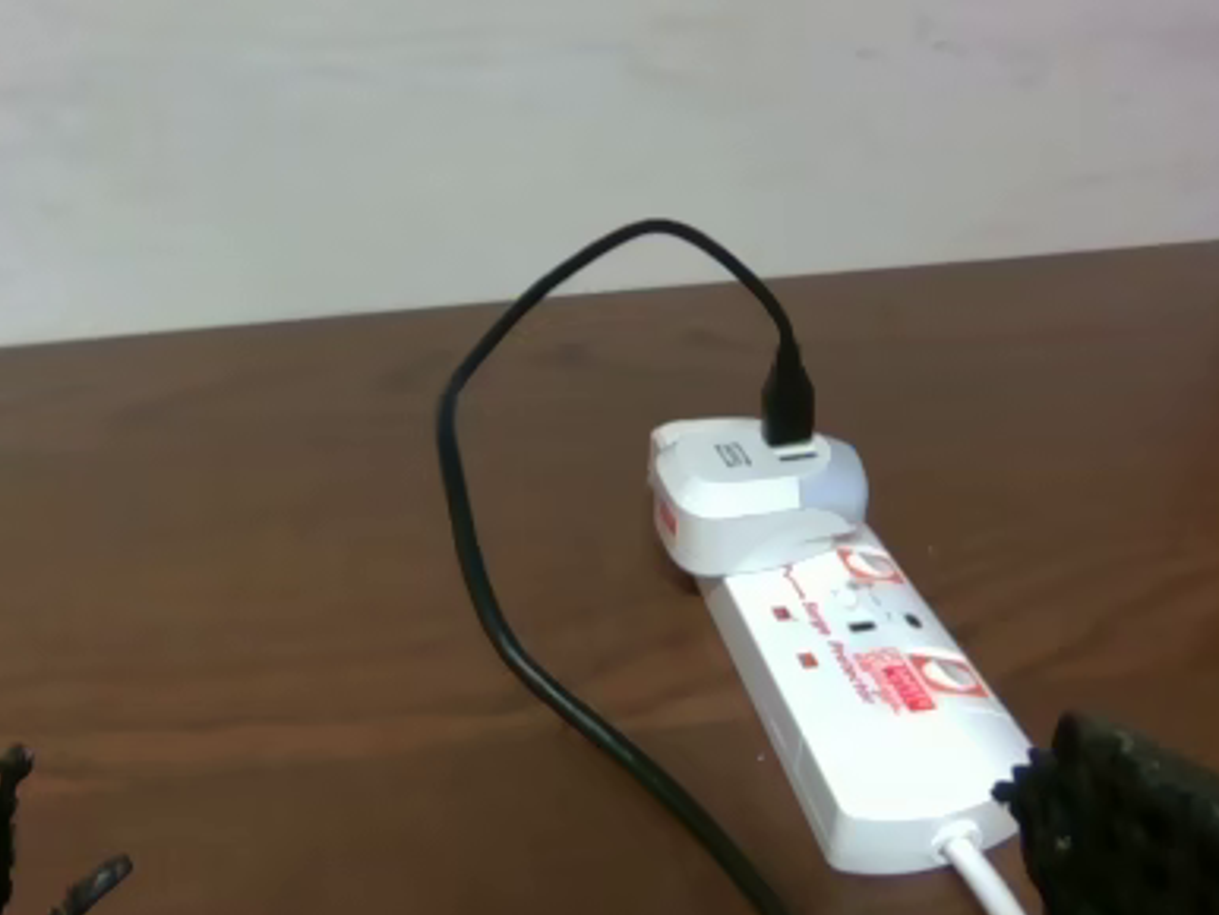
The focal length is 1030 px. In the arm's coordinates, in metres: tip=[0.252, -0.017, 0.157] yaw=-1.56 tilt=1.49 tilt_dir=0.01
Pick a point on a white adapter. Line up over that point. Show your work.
White adapter: at (750, 490)
Spot straight below the gripper: below the picture
Offset right in the picture ≈ 0.078 m
Offset up in the picture ≈ 0.229 m
Picture right, in the arm's axes = (cos(yaw), sin(yaw)) = (cos(-1.56), sin(-1.56)) = (0.011, -1.000)
Picture up, in the arm's axes = (-sin(yaw), cos(yaw)) = (1.000, 0.011)
Move = offset right · picture right + offset up · picture up = 0.078 · (0.011, -1.000) + 0.229 · (1.000, 0.011) = (0.230, -0.075) m
Goal = tip + move = (0.252, -0.017) + (0.230, -0.075) = (0.482, -0.092) m
Length of the move = √(0.230² + (-0.075)²) = 0.242 m
Lined up before moving (within 0.02 m)? 0.242 ≥ 0.02, so no
